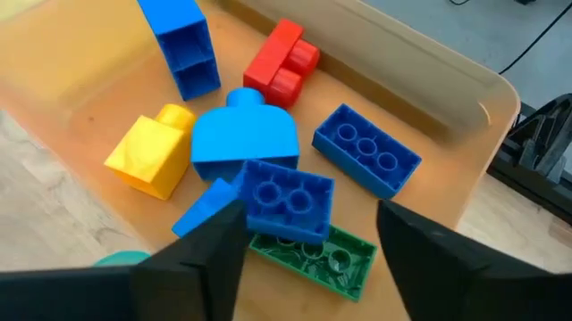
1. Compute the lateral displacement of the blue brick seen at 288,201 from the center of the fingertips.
Left: 0.4 in.
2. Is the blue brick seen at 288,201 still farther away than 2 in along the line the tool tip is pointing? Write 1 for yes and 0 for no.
0
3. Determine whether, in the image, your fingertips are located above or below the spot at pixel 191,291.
Above.
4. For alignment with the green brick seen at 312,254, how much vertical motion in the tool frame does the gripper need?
Down: 2.0 in.
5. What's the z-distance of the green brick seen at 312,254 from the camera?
6.4 in.
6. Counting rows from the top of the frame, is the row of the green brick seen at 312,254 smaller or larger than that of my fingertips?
Larger.
